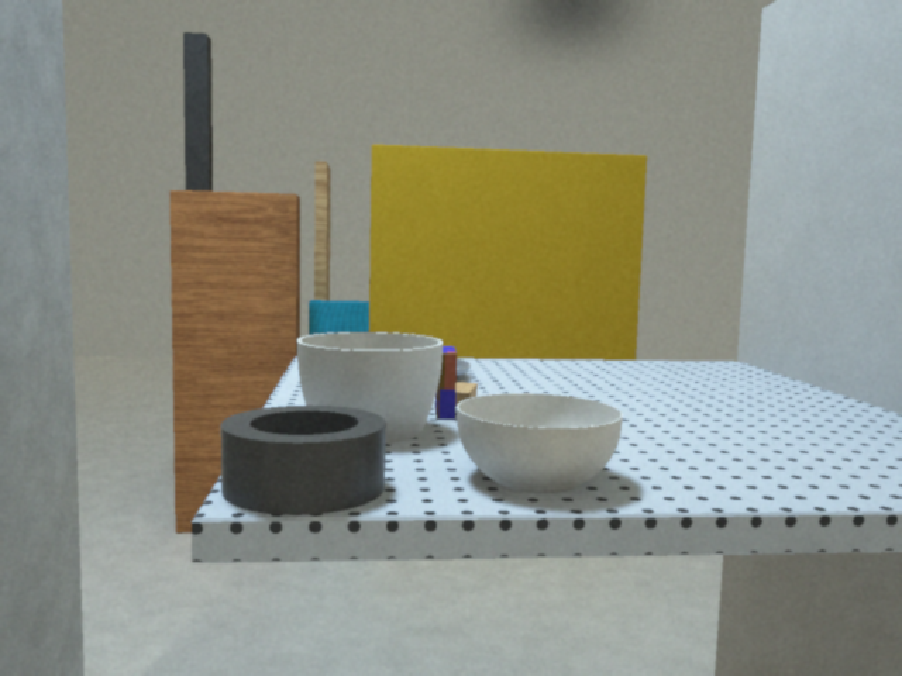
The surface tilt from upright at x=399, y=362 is 2°.
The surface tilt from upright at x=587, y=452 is 12°.
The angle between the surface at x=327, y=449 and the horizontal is 90°.
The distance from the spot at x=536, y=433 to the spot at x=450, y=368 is 26.0 centimeters.
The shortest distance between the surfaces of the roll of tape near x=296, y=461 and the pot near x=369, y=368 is 5.4 centimeters.
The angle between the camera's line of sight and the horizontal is 7°.
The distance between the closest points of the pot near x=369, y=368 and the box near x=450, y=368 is 1.6 centimeters.
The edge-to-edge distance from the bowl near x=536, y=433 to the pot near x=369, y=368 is 7.1 centimeters.
